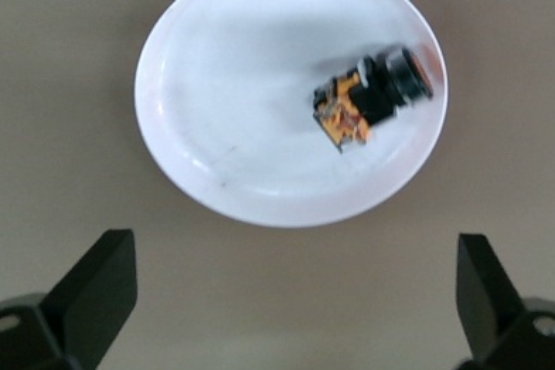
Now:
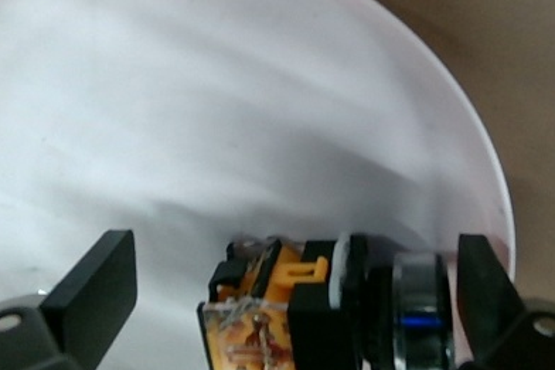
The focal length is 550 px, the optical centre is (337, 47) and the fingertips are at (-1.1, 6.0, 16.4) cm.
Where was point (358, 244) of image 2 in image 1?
[368, 61]
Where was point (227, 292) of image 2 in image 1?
[322, 106]
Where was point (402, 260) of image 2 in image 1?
[389, 59]
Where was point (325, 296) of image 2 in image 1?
[361, 84]
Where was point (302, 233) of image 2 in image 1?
[342, 69]
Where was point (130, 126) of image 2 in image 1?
[245, 61]
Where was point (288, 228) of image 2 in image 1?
[335, 71]
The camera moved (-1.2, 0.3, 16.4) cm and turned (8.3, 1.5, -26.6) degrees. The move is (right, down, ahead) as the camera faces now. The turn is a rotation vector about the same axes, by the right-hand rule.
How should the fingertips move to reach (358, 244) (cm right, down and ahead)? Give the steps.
Match in image 1: (368, 61)
Lens distortion: small
With the camera's turn undone = (368, 61) rotated by (-8.3, -1.5, 26.6) degrees = (326, 148)
Parallax in y = 148 - 244 = -96 px
Pixels from centre = 148 - 47 = 101 px
Depth = (focal length · move down - pixels from centre · move ahead) / parallax = (550 · 0.3 - 101 · 16.4) / (-96) = (165 - 1656.4) / (-96) = -1491.4 / (-96) = 15.5 cm
Right of the camera = (x - centre x) · depth / focal length = (358 - 337) · 15.5 / 550 = 0.6 cm
Down from the camera = (y - centre y) · depth / focal length = (244 - 47) · 15.5 / 550 = 5.6 cm
From the fingertips = (right, down, depth) - fingertips = (0.6, 5.6, 15.5) - (-1.1, 6.0, 16.4) = (1.7, -0.4, -0.9) cm
Is that point where the fingertips would close? yes
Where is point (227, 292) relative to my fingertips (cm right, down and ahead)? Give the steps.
Match in image 1: (322, 106)
Lens distortion: small
With the camera's turn undone = (322, 106) rotated by (-8.3, -1.5, 26.6) degrees = (264, 169)
Parallax in y = 169 - 292 = -123 px
Pixels from centre = 169 - 47 = 122 px
Depth = (focal length · move down - pixels from centre · move ahead) / parallax = (550 · 0.3 - 122 · 16.4) / (-123) = (165 - 2000.8) / (-123) = -1835.8 / (-123) = 14.9 cm
Right of the camera = (x - centre x) · depth / focal length = (227 - 337) · 14.9 / 550 = -3.0 cm
Down from the camera = (y - centre y) · depth / focal length = (292 - 47) · 14.9 / 550 = 6.6 cm
From the fingertips = (right, down, depth) - fingertips = (-3.0, 6.6, 14.9) - (-1.1, 6.0, 16.4) = (-1.9, 0.6, -1.5) cm
Is that point where the fingertips would close? yes
